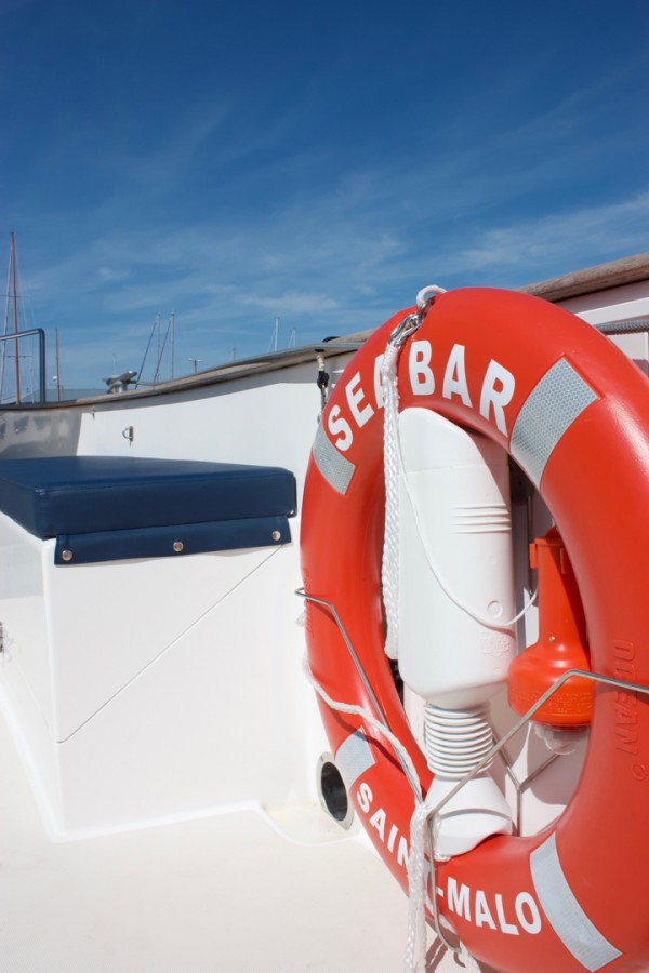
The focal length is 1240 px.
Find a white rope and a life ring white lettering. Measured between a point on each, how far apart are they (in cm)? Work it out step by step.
White rope: pixel (392, 500), depth: about 148.6 cm
Life ring white lettering: pixel (426, 387), depth: about 141.7 cm
Difference across the image: about 13.4 cm
Depth difference = 148.6 - 141.7 = 6.9 cm
Total distance = sqrt(difference across the image^2 + depth difference^2) = sqrt(13.4^2 + 6.9^2) = 15.1 cm
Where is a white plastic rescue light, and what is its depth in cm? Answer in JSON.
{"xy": [457, 610], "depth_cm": 138.1}
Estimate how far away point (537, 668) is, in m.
1.310
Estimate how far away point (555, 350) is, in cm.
126.9
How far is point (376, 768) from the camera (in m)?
1.530
